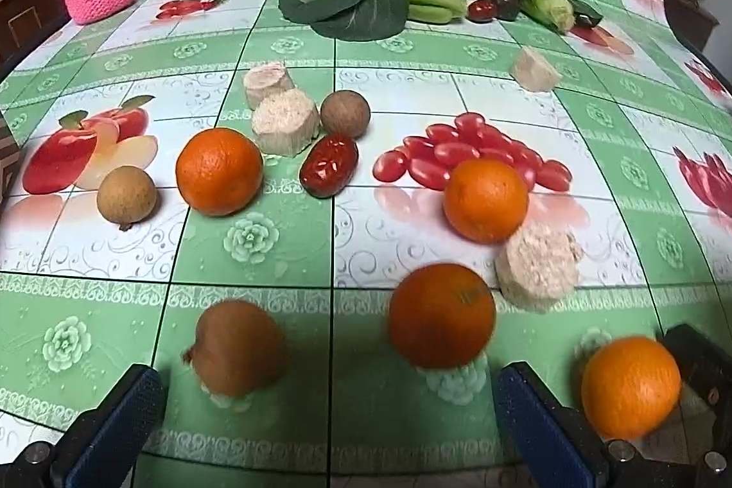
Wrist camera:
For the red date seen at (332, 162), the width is 18mm.
